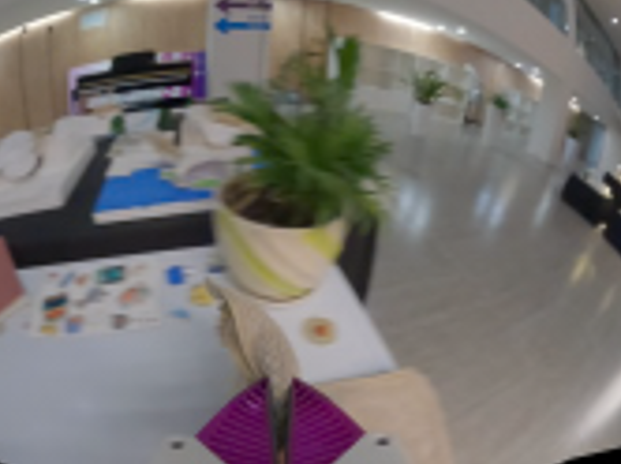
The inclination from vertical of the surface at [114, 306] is 90°.
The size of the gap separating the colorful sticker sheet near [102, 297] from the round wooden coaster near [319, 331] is 203 millimetres.
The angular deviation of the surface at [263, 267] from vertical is 7°.
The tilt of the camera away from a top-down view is 57°.
